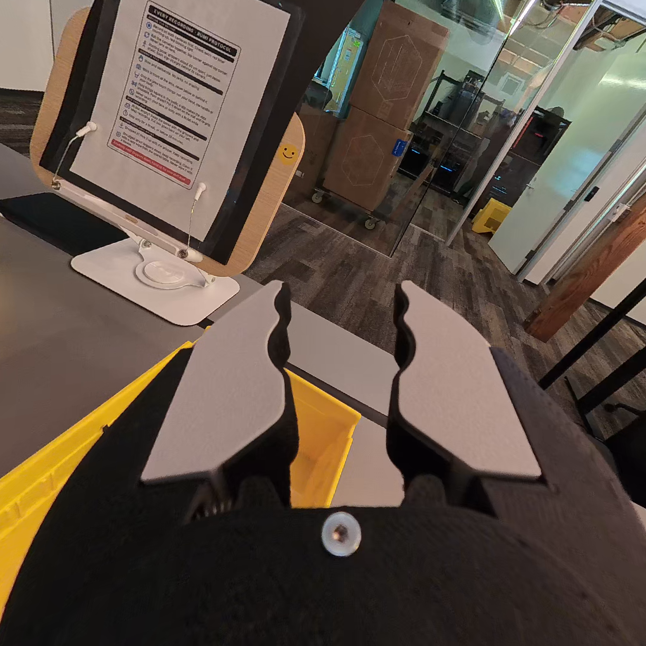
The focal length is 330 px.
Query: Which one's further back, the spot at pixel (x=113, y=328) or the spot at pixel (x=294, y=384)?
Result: spot at pixel (x=113, y=328)
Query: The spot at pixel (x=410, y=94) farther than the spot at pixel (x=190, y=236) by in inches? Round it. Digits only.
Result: 81
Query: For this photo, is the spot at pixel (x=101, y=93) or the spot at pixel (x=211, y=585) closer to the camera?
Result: spot at pixel (x=211, y=585)
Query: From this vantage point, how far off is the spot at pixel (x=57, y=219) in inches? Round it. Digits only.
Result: 24
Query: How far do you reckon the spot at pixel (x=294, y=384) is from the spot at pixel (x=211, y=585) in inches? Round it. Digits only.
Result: 14
